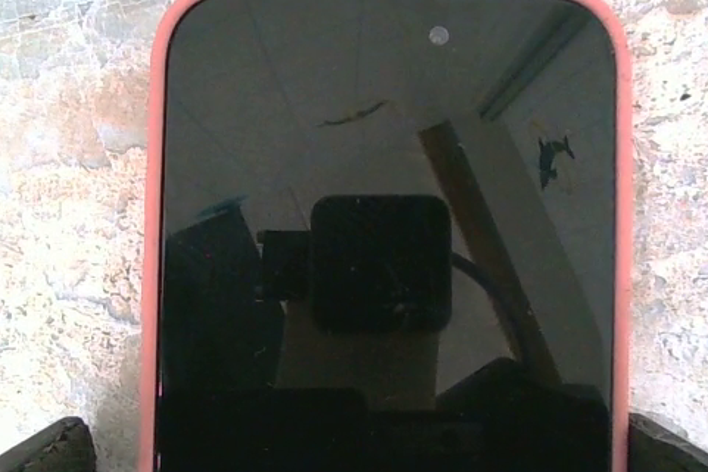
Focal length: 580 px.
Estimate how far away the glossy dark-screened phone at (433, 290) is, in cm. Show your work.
True span ≈ 7.4 cm
Edge pixels: (146, 287), (623, 292)
Span in the image = √((623 − 146)² + (292 − 287)²) = 477 px
Distance from the camera = focal length × true span ÷ span in the image = 580 × 7.4 ÷ 477 = 9.0 cm
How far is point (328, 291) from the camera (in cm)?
8.9
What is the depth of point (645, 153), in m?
0.099
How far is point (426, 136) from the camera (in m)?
0.091
